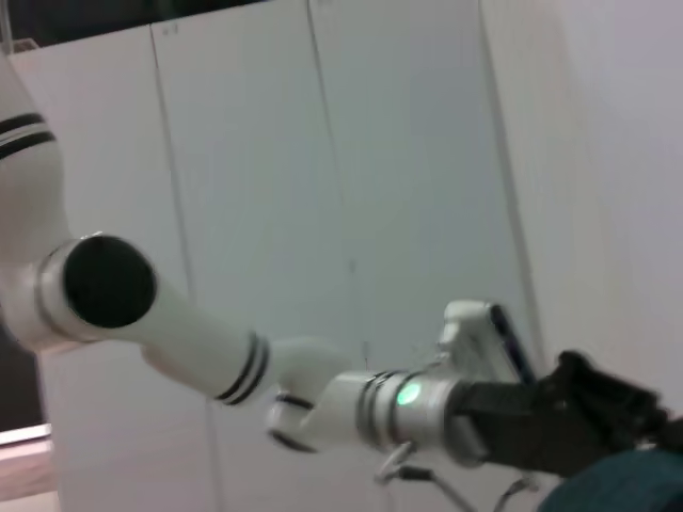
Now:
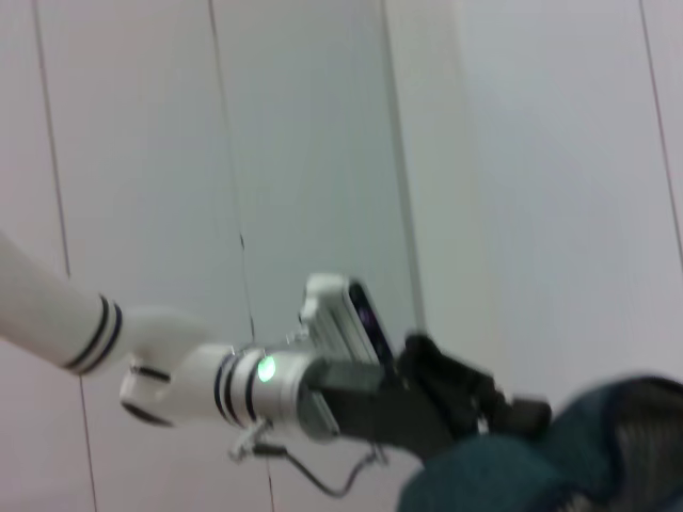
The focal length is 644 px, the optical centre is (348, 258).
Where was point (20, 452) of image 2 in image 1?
[164, 482]
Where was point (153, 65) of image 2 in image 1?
[265, 110]
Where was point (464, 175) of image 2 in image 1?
[582, 189]
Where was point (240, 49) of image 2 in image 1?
[345, 86]
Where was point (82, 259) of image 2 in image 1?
[211, 296]
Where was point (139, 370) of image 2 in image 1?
[284, 399]
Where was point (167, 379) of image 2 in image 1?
[310, 407]
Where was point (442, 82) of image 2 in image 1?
[551, 98]
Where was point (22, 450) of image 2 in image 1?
[166, 479]
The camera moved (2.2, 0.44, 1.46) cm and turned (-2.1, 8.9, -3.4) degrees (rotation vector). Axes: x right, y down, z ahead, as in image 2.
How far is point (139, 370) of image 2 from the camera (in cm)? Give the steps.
Match in image 1: (284, 399)
Lens distortion: small
Without the rotation = (284, 399) rotated by (2.1, -8.9, 3.4) degrees = (174, 371)
Shift in x = 174 - 139 = 35 px
Pixels from centre = 174 - 348 = -174 px
Depth = (focal length * move right - pixels from centre * move ahead) / shift = (644 * 2.2 - (-174) * 1.46) / 35 = (1416.8 - (-254.04)) / 35 = 1670.84 / 35 = 47.7 cm
